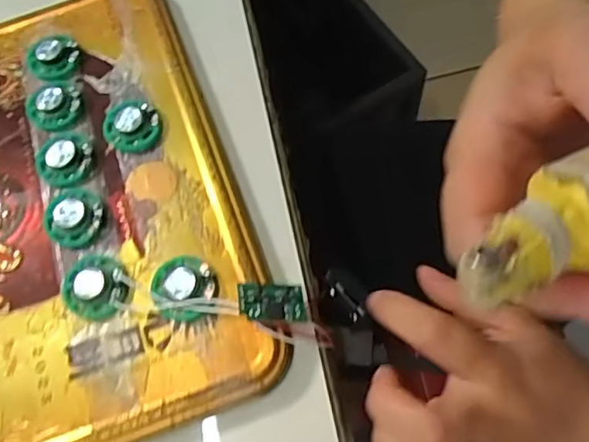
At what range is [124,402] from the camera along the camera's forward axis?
0.238 metres

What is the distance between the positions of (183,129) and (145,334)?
101mm

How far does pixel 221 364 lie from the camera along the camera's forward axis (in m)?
0.244

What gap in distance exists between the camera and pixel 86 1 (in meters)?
0.324

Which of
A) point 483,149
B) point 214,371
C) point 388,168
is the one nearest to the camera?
point 483,149

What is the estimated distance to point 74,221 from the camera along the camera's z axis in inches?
10.31

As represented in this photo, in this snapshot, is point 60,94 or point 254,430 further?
point 60,94

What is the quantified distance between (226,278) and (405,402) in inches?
3.48

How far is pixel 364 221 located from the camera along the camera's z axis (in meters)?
0.627

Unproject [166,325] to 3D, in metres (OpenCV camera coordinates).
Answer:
(-0.054, 0.044, 0.248)

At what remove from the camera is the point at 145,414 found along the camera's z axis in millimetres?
237

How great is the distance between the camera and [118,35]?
0.314 meters

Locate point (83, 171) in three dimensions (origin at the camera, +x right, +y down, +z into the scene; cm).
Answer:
(-10.1, -2.4, 27.7)

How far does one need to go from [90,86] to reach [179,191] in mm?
82

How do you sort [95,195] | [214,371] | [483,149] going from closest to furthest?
[483,149]
[214,371]
[95,195]

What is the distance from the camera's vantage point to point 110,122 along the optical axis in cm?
28.6

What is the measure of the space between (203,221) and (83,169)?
65mm

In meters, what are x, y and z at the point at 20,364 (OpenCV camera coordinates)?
(-0.117, 0.061, 0.249)

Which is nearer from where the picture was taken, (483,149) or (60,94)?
(483,149)

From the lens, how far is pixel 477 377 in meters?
0.246

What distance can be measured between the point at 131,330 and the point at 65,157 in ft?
0.303

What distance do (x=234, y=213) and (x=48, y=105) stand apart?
0.112 m

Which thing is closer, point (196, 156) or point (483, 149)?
point (483, 149)
